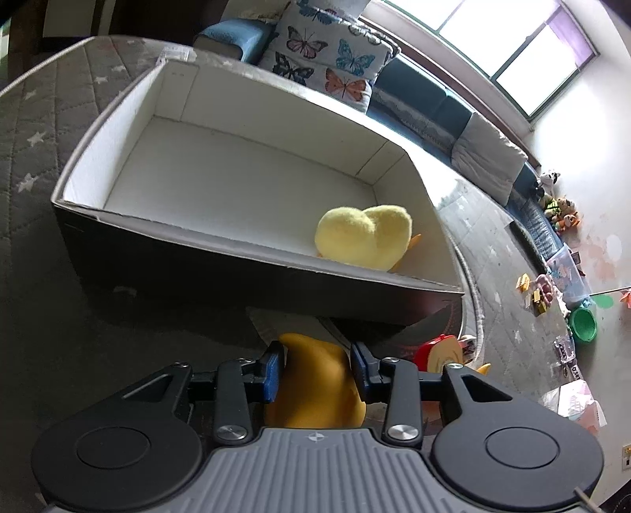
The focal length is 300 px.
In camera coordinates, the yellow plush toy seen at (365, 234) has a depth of 21 centimeters.
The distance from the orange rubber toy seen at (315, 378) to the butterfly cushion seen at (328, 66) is 153 centimeters.
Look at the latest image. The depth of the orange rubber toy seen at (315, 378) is 13 centimeters.
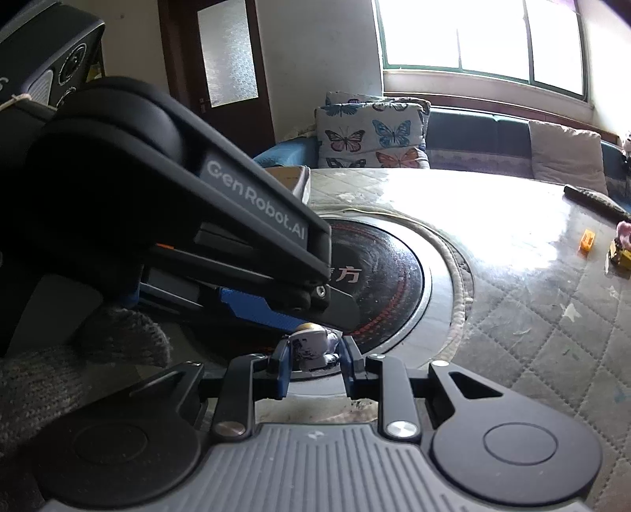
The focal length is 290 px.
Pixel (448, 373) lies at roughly 8 centimeters from the camera.
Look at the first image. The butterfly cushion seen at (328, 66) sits 119 centimeters from the camera.
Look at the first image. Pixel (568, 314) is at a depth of 130 centimeters.
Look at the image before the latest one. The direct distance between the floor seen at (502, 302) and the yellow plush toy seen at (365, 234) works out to 32 centimeters.
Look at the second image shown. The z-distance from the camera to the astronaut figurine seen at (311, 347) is 13 centimeters.
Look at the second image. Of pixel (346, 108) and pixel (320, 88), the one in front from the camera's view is pixel (346, 108).
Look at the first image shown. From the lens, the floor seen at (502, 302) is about 39 centimeters away.
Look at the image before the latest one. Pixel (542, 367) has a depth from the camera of 37 centimeters.
